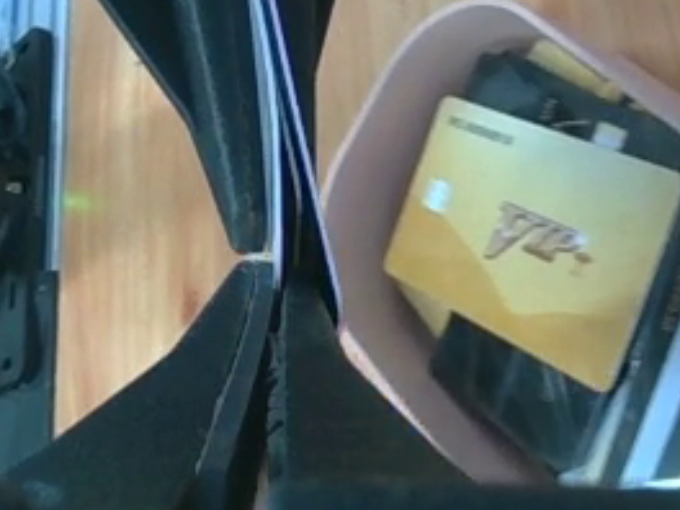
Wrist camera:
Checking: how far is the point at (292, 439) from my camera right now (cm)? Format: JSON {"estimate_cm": 8.7}
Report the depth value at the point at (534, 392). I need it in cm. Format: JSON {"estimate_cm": 27.8}
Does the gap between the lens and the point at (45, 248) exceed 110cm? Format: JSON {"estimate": false}
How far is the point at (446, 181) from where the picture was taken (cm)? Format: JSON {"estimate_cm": 31.0}
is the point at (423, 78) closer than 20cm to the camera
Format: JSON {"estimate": false}
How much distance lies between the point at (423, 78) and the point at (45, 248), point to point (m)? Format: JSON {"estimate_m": 0.307}
